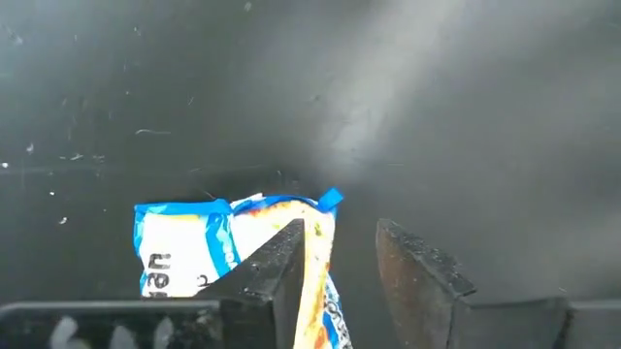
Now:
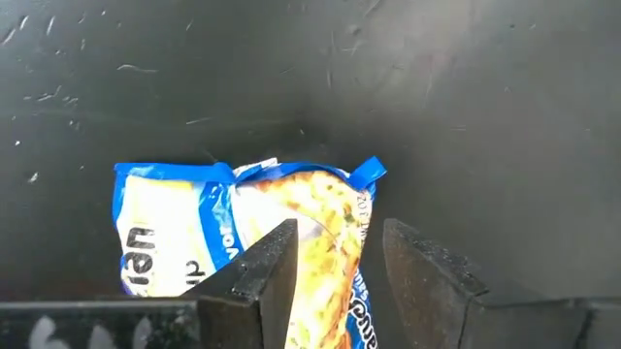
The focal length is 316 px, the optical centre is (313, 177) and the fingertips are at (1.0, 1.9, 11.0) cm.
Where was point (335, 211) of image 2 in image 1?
[308, 229]
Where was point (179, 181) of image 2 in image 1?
[187, 215]
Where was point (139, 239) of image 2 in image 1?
[157, 263]
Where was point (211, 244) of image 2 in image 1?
[216, 261]
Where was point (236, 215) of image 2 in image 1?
[235, 237]
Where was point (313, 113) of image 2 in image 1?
[286, 158]
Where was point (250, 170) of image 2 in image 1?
[242, 203]
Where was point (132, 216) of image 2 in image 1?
[151, 245]
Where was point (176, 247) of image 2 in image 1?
[188, 265]
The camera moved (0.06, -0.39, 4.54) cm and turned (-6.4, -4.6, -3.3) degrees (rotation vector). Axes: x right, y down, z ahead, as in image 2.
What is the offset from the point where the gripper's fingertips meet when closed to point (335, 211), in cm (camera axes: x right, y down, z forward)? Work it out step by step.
Same point in image 1: (308, 229)
Lens distortion: small
With the camera's turn undone = (308, 229) rotated by (6.4, 4.6, 3.3) degrees = (331, 194)
Disparity in y = 194 - 211 = -17 px
Pixels from centre = 194 - 177 = 17 px
Depth = (focal length * move down - pixels from centre * move ahead) / disparity = (316 * (-0.39) - 17 * 4.54) / (-17) = (-123.24 - 77.18) / (-17) = -200.42 / (-17) = 11.8 cm
Right of the camera = (x - centre x) * depth / focal length = (335 - 313) * 11.8 / 316 = 0.8 cm
Down from the camera = (y - centre y) * depth / focal length = (211 - 177) * 11.8 / 316 = 1.3 cm
Offset = (right, down, depth) - fingertips = (0.8, 1.3, 11.8) - (1.0, 1.9, 11.0) = (-0.2, -0.6, 0.8) cm
Between the fingers? maybe
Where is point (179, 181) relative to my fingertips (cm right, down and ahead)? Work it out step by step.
Same point in image 1: (187, 215)
Lens distortion: small
With the camera's turn undone = (187, 215) rotated by (6.4, 4.6, 3.3) degrees = (215, 173)
Disparity in x = 215 - 179 = 36 px
Pixels from centre = 215 - 313 = -98 px
Depth = (focal length * move right - pixels from centre * move ahead) / disparity = (316 * 0.06 - (-98) * 4.54) / 36 = (18.96 - (-444.92)) / 36 = 463.88 / 36 = 12.9 cm
Right of the camera = (x - centre x) * depth / focal length = (179 - 313) * 12.9 / 316 = -5.5 cm
Down from the camera = (y - centre y) * depth / focal length = (181 - 177) * 12.9 / 316 = 0.2 cm
Offset = (right, down, depth) - fingertips = (-5.5, 0.2, 12.9) - (1.0, 1.9, 11.0) = (-6.5, -1.7, 1.9) cm
Between the fingers? no
